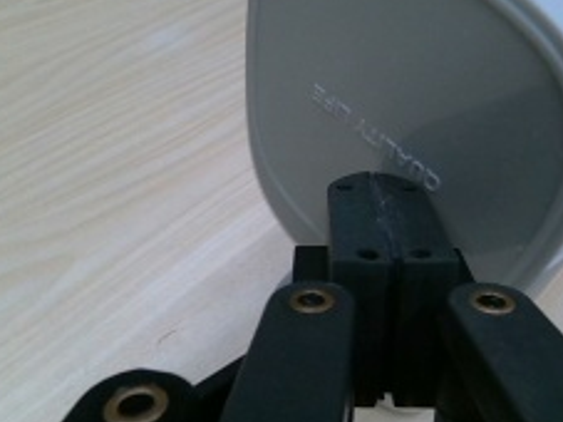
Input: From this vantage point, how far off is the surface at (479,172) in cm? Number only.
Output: 10.1
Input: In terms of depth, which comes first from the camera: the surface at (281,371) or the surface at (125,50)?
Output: surface at (281,371)
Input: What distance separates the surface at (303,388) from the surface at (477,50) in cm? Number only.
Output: 5.3
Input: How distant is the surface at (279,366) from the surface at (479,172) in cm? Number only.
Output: 6.0
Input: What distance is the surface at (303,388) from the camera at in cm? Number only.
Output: 6.0
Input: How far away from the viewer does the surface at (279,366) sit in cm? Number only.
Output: 6.4
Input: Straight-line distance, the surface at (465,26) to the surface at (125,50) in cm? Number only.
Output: 30.2
